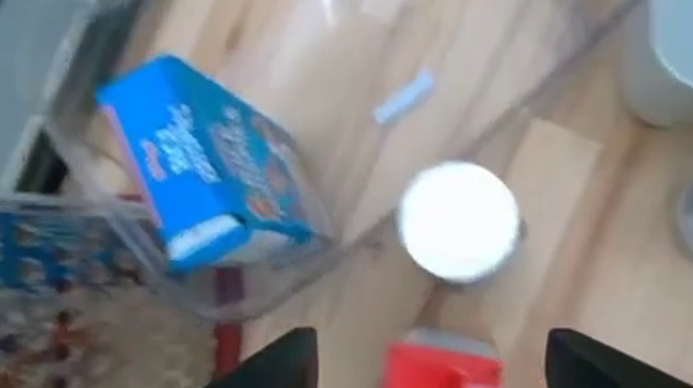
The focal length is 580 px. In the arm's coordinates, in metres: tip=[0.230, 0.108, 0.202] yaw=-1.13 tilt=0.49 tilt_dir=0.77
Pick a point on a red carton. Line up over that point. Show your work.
Red carton: at (443, 367)
Where the gripper would land: (460, 340)
Error right in the picture ≈ -0.006 m
Error up in the picture ≈ -0.010 m
Picture right, in the arm's axes = (cos(yaw), sin(yaw)) = (cos(-1.13), sin(-1.13)) = (0.427, -0.904)
Picture up, in the arm's axes = (-sin(yaw), cos(yaw)) = (0.904, 0.427)
Move = error right × picture right + error up × picture up = -0.006 × (0.427, -0.904) + (-0.010) × (0.904, 0.427) = (-0.012, 0.001) m
Goal = tip + move = (0.230, 0.108) + (-0.012, 0.001) = (0.218, 0.109) m
Length of the move = √((-0.012)² + 0.001²) = 0.012 m
Already lined up (within 0.02 m)? 0.012 < 0.02, so yes
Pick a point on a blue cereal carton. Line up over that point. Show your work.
Blue cereal carton: at (208, 147)
Where the gripper would land: (460, 340)
Error right in the picture ≈ -0.092 m
Error up in the picture ≈ 0.071 m
Picture right, in the arm's axes = (cos(yaw), sin(yaw)) = (cos(-1.13), sin(-1.13)) = (0.427, -0.904)
Picture up, in the arm's axes = (-sin(yaw), cos(yaw)) = (0.904, 0.427)
Move = error right × picture right + error up × picture up = -0.092 × (0.427, -0.904) + 0.071 × (0.904, 0.427) = (0.025, 0.113) m
Goal = tip + move = (0.230, 0.108) + (0.025, 0.113) = (0.255, 0.221) m
Length of the move = √(0.025² + 0.113²) = 0.116 m
Already lined up (within 0.02 m)? 0.116 ≥ 0.02, so no
